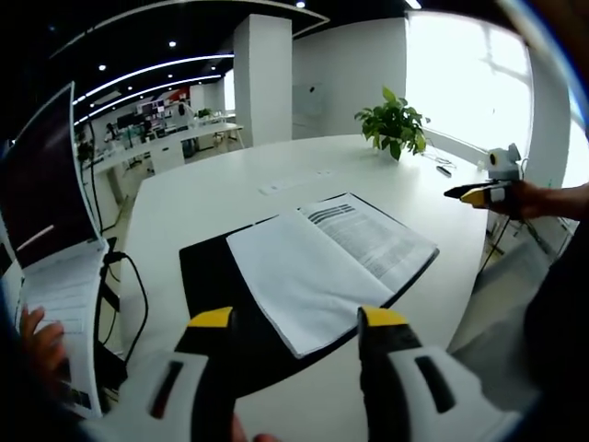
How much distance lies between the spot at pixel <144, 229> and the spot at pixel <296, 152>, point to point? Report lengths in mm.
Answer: 789
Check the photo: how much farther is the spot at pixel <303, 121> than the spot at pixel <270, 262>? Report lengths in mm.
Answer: 3045
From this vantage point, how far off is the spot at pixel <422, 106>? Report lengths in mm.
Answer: 1765
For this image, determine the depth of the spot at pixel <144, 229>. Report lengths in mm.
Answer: 428
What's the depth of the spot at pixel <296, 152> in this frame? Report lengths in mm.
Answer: 964
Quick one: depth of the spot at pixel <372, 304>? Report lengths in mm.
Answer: 265
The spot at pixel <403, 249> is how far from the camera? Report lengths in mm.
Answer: 356
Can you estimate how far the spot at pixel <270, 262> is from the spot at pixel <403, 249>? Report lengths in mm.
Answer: 271
